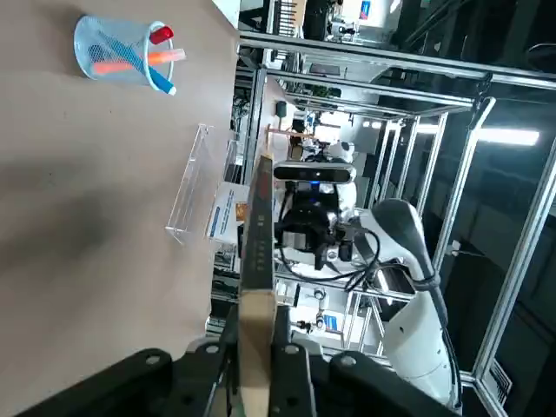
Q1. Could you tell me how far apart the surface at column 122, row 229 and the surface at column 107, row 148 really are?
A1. Close to 6.5in.

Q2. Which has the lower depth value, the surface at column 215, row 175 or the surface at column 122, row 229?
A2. The surface at column 122, row 229 is nearer the lens.

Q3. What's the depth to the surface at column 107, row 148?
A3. It's about 21.3in away.

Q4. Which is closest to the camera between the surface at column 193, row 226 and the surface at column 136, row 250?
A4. The surface at column 136, row 250, it seems.

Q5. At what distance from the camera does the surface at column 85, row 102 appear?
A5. Its depth is about 18.6in.

